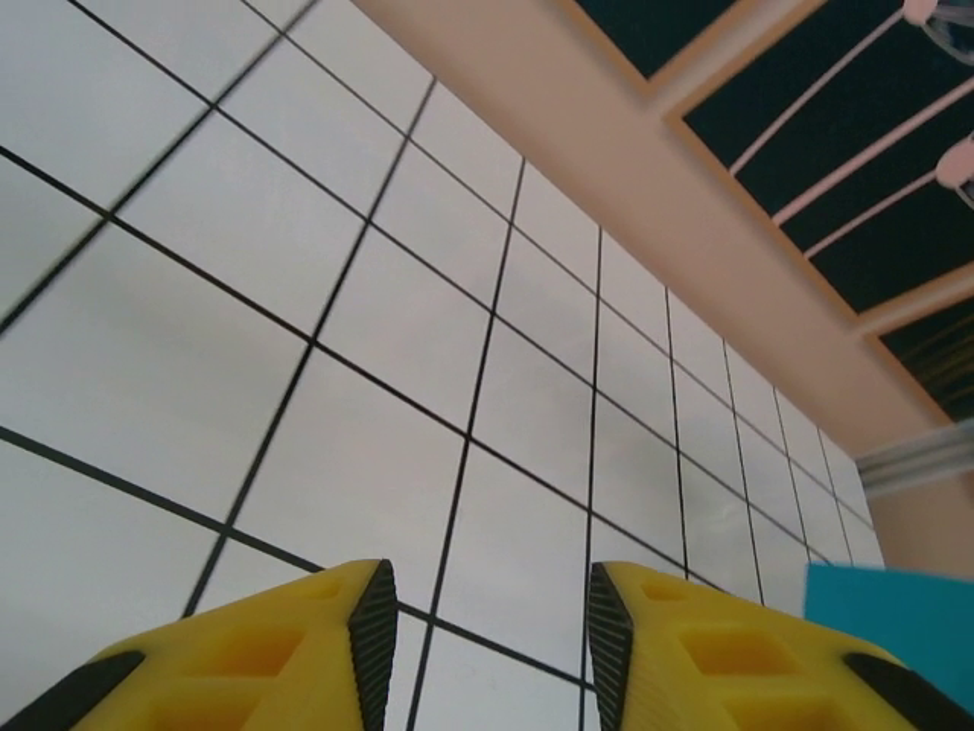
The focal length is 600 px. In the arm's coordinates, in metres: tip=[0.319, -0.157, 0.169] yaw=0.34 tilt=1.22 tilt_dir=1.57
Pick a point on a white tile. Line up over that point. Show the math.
White tile: at (140, 372)
Going straight down, the gripper lands at: (154, 695)
Gap right in the picture ≈ -0.039 m
Gap up in the picture ≈ 0.108 m
Picture right, in the arm's axes = (cos(yaw), sin(yaw)) = (cos(0.34), sin(0.34)) = (0.943, 0.333)
Picture up, in the arm's axes = (-sin(yaw), cos(yaw)) = (-0.333, 0.943)
Move = gap right × picture right + gap up × picture up = -0.039 × (0.943, 0.333) + 0.108 × (-0.333, 0.943) = (-0.073, 0.089) m
New position = tip + move = (0.319, -0.157) + (-0.073, 0.089) = (0.246, -0.068) m
Length of the move = √((-0.073)² + 0.089²) = 0.115 m
Already lined up (within 0.02 m)? 0.115 ≥ 0.02, so no
